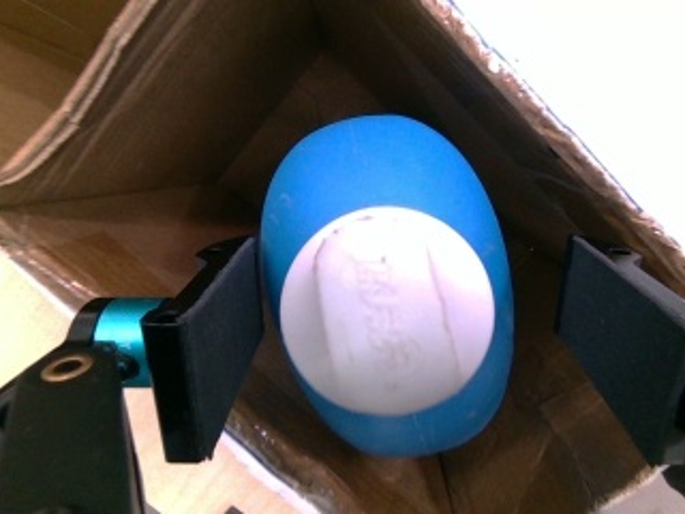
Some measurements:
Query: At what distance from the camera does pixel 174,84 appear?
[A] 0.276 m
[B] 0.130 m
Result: B
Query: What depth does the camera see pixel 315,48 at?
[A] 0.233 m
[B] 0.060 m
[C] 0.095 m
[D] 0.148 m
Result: A
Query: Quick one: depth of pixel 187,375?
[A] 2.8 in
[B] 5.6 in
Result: A
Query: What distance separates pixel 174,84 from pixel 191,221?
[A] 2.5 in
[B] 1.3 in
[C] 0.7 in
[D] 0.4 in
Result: A
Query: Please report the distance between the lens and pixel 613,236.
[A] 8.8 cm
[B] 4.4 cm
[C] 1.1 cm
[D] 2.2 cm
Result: A
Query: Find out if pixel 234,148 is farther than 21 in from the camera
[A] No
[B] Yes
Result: A
